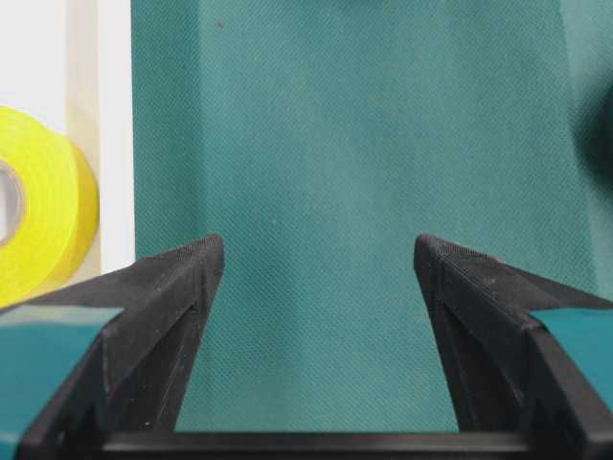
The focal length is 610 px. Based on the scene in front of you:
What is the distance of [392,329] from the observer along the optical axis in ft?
0.715

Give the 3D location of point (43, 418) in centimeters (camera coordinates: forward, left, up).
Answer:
(9.0, 3.7, -2.9)

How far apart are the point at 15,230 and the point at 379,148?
13.3cm

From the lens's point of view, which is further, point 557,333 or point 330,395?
point 330,395

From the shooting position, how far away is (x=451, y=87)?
0.745ft

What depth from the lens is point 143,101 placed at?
23.6 centimetres

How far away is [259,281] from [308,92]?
0.242ft

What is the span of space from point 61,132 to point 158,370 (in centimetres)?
13.9

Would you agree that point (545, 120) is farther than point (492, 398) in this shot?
Yes

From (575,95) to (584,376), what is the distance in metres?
0.166

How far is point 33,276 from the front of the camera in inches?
8.27

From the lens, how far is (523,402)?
9.0 centimetres

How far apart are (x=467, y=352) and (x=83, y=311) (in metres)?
0.080

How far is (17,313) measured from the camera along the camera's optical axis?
104 millimetres

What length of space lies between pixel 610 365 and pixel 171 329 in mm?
92

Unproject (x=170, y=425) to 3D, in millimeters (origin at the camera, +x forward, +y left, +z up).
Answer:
(134, 28, -44)

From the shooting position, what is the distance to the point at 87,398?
0.095 m

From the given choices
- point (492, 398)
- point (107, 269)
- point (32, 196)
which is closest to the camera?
point (492, 398)

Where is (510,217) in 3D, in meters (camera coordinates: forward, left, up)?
(0.219, -0.077, 0.003)

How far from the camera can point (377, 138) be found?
0.745ft

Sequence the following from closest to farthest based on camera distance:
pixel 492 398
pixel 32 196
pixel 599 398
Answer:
pixel 599 398
pixel 492 398
pixel 32 196

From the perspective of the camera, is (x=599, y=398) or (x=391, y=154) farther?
(x=391, y=154)

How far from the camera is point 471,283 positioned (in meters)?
0.116
